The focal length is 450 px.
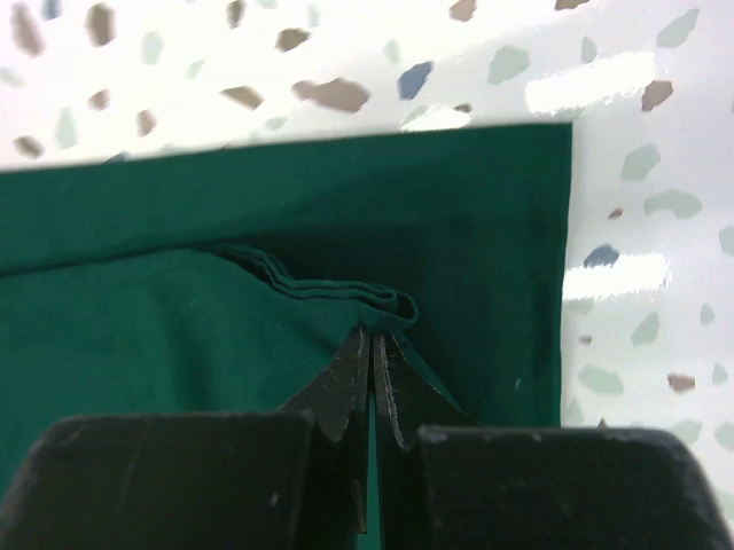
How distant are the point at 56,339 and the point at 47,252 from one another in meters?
0.047

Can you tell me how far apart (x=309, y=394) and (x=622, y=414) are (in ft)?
0.552

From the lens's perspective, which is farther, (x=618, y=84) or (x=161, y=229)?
(x=161, y=229)

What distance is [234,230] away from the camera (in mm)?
197

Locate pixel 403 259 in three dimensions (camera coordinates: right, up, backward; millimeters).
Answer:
(11, 9, -188)

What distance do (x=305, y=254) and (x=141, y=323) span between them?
9.4 cm

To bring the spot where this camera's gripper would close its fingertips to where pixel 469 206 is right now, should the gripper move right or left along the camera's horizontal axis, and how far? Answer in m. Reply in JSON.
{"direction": "right", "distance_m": 0.038}

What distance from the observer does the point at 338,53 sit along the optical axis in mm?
169

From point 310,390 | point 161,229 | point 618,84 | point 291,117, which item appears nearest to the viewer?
point 310,390

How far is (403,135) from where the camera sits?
173mm

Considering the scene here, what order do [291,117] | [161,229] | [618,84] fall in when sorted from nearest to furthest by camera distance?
[618,84], [291,117], [161,229]

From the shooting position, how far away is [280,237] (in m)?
0.195

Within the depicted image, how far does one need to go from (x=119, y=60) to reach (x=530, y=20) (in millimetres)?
164

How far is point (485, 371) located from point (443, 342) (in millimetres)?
23

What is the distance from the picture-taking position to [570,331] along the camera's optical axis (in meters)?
0.189

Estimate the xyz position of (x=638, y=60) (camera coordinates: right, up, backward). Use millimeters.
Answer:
(89, 75, -151)

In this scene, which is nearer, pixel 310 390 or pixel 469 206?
pixel 310 390

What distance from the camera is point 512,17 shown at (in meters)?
0.154

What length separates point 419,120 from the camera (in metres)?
0.172

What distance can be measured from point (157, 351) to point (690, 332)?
9.42 inches

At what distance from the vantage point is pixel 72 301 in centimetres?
22.1

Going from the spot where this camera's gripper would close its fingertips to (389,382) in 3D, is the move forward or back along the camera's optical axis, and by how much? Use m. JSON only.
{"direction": "back", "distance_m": 0.055}

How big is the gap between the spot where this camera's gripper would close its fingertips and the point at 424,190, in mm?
64

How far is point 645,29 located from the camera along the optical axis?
14.7 centimetres

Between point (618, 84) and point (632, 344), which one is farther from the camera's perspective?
point (632, 344)

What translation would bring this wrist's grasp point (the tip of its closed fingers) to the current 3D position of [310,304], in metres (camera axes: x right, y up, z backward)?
(-0.027, 0.009, -0.043)

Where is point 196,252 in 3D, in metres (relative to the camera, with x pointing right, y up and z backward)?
(-0.080, 0.013, -0.201)
